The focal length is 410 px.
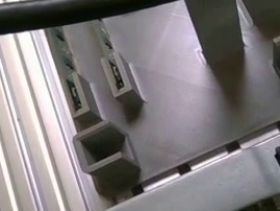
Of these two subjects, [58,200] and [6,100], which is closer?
[58,200]

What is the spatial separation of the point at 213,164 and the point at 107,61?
21.2 centimetres

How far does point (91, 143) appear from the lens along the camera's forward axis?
0.298 metres

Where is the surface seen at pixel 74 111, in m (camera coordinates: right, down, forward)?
(-0.050, 0.005, 0.320)

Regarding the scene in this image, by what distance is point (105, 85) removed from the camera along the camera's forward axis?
0.346 meters

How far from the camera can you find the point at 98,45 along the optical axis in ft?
1.185

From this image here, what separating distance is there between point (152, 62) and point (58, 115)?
9.2cm

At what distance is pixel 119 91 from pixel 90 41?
0.074m

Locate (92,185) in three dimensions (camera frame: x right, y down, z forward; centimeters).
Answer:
(-3.7, 6.4, 32.6)

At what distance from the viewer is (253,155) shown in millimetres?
121

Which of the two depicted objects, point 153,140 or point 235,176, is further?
point 153,140

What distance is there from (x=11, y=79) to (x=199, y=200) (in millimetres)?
302

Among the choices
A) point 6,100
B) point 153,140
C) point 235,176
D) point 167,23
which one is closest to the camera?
point 235,176

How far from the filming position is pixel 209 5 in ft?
0.868

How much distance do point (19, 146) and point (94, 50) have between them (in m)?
0.105

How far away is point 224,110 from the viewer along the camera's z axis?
30.6 cm

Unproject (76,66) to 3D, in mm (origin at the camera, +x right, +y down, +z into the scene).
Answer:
(-53, -32, 360)

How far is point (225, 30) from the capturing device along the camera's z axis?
293 millimetres

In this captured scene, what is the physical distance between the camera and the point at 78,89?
32.6cm

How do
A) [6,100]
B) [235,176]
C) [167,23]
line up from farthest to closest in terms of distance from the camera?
[6,100]
[167,23]
[235,176]

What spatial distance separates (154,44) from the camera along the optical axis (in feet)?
1.131

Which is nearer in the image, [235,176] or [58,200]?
[235,176]

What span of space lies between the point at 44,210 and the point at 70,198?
0.082ft
